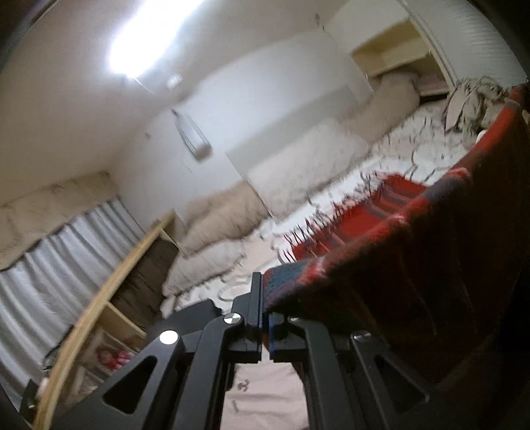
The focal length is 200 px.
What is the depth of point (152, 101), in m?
1.012
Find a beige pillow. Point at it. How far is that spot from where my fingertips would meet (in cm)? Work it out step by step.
Where the fingertips would meet: at (261, 277), depth ~ 13.1 cm
Beige pillow: at (241, 211), depth ~ 103.2 cm
Forward = object depth - fingertip depth = 103.2 - 13.1 = 90.1 cm
Right of the fingertips ~ -10.4 cm
Down from the fingertips ~ -10.5 cm
Distance = sqrt(forward**2 + right**2 + down**2) = sqrt(90.1**2 + (-10.4)**2 + (-10.5)**2) = 91.3 cm
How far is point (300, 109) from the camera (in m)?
1.298
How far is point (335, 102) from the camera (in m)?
1.279
